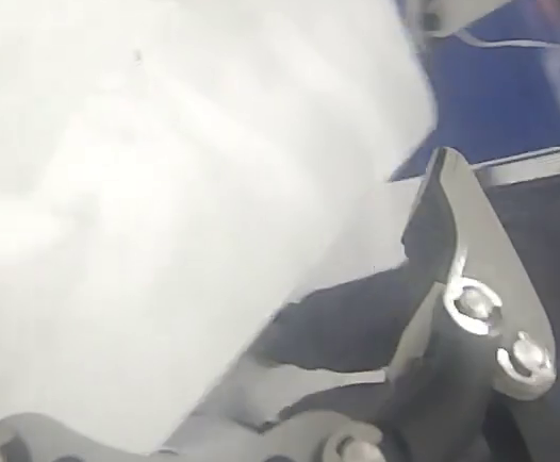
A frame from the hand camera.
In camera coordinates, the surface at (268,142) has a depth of 424 millimetres.
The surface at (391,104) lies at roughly 637 millimetres from the camera.
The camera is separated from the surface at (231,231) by 373 millimetres.
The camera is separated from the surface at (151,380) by 302 millimetres.
